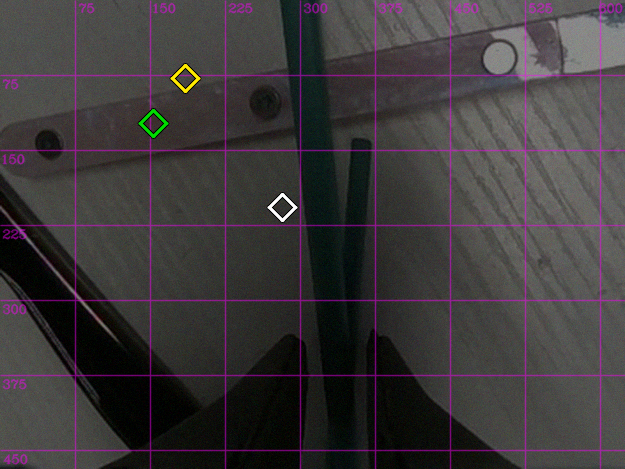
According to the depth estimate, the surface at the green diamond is 14.6 cm from the camera.
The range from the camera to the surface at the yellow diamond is 14.9 cm.
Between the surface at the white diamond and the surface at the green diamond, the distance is 3.1 cm.
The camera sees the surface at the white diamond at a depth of 14.9 cm.
